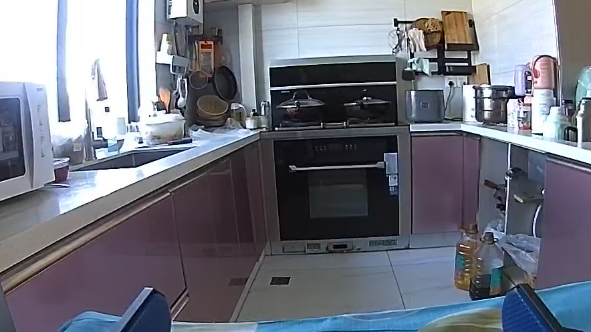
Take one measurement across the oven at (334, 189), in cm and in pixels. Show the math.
True span ≈ 85.7 cm
Edge pixels: (267, 192), (409, 187)
Span in the image = √((409 − 267)² + (192 − 187)²) = 142 px
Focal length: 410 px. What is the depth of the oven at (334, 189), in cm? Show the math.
Depth = focal length × true span ÷ span in the image = 410 × 85.7 ÷ 142 = 247.4 cm
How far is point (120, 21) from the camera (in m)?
1.999
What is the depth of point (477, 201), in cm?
237.5
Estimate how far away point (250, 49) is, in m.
2.800
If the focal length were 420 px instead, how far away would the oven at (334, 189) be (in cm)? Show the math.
Depth = focal length × true span ÷ span in the image = 420 × 85.7 ÷ 142 = 253.5 cm
